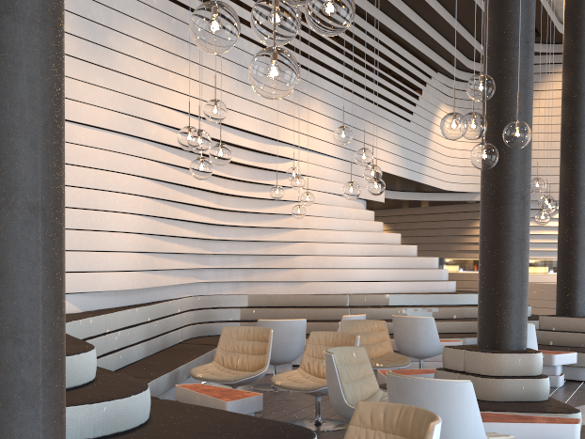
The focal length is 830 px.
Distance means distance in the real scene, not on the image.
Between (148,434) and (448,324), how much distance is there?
813cm

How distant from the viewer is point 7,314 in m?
1.47

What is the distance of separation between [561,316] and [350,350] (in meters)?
5.18

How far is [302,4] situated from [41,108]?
155cm

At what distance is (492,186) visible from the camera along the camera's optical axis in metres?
6.35

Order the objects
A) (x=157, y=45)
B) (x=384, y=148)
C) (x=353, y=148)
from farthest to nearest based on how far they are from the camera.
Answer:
(x=384, y=148)
(x=353, y=148)
(x=157, y=45)

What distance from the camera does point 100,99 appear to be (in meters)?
7.36

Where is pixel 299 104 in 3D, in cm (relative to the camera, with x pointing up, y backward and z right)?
(150, -1116, 9)

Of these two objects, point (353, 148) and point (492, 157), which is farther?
point (353, 148)

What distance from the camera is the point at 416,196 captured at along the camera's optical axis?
18373 mm

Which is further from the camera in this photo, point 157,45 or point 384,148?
point 384,148

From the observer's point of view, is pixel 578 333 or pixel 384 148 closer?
pixel 578 333

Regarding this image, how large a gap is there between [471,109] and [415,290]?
7.42 m

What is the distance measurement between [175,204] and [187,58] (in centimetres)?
150

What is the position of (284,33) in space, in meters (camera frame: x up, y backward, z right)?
(0.60, -2.78, -0.03)

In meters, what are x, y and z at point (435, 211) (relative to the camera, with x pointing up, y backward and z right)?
(0.17, -20.31, 3.48)

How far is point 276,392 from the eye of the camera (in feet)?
27.9

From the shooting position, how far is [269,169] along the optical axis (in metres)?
10.7

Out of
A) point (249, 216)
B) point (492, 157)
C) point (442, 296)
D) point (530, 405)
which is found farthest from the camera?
point (442, 296)

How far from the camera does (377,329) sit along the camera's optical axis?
8.63 m

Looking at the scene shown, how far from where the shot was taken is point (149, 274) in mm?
8341

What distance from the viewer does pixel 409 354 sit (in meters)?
9.37

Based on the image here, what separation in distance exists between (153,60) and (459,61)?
1037 cm
